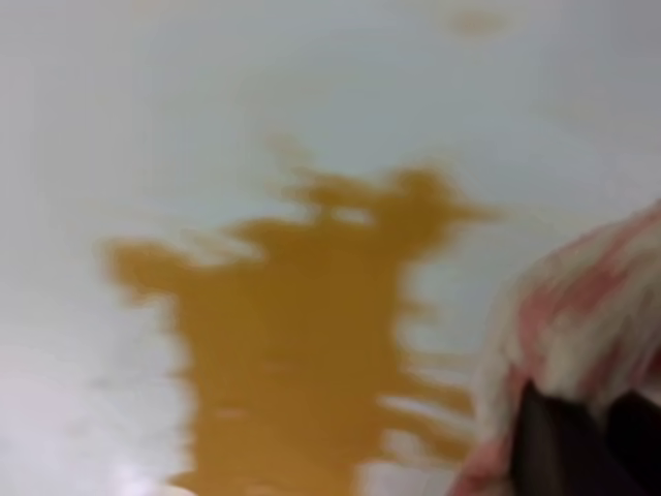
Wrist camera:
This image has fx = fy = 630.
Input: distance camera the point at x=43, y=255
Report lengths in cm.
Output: 27.0 centimeters.
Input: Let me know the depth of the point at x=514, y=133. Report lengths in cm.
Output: I'd say 22.0 centimeters.
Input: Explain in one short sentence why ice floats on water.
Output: Ice floats because it is less dense than liquid water.
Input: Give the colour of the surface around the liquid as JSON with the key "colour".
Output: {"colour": "white"}
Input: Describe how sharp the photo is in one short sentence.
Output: The photo is blurry, with soft edges throughout.
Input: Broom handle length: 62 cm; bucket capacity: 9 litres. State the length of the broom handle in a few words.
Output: 62 cm
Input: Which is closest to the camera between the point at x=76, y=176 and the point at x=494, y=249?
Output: The closer one is the point at x=494, y=249.
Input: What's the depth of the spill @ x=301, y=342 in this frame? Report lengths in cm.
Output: The depth is 25.0 centimeters.
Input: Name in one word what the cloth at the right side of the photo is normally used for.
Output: Cleaning
